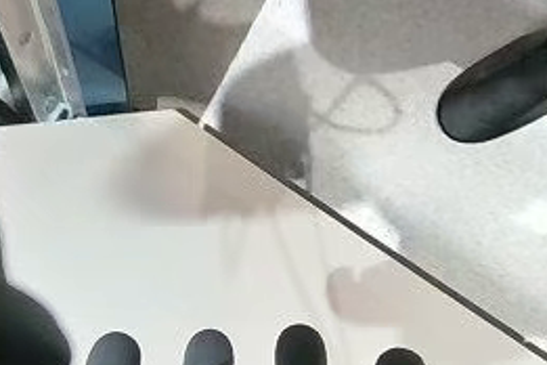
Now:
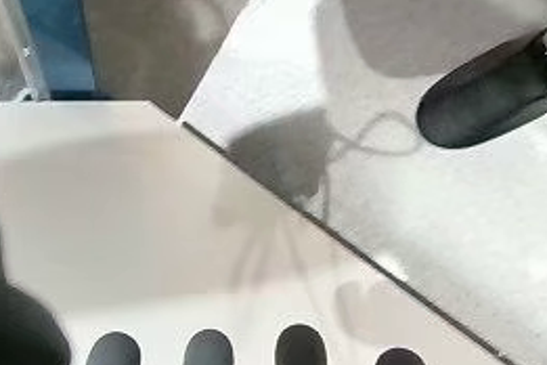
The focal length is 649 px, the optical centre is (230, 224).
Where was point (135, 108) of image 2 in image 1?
[162, 117]
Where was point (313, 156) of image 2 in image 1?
[333, 154]
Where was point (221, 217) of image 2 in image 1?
[260, 223]
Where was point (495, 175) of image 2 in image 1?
[515, 166]
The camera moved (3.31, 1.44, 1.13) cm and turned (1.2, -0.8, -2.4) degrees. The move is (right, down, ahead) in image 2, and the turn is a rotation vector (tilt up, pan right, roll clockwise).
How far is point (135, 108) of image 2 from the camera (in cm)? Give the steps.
Match in image 1: (162, 117)
Lens distortion: small
With the camera's turn undone = (162, 117) rotated by (-1.2, 0.8, 2.4) degrees = (176, 128)
Shift in x = 176 - 135 = 41 px
Pixels from centre = 176 - 230 = -54 px
Depth = (focal length · move right - pixels from centre · move ahead) / shift = (649 · 3.31 - (-54) · 1.13) / 41 = (2148.19 - (-61.02)) / 41 = 2209.21 / 41 = 53.9 cm
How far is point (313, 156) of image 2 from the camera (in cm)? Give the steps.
Match in image 1: (333, 154)
Lens distortion: small
With the camera's turn undone = (333, 154) rotated by (-1.2, 0.8, 2.4) degrees = (345, 172)
Shift in x = 345 - 313 = 32 px
Pixels from centre = 345 - 230 = 115 px
Depth = (focal length · move right - pixels from centre · move ahead) / shift = (649 · 3.31 - 115 · 1.13) / 32 = (2148.19 - 129.95) / 32 = 2018.24 / 32 = 63.1 cm
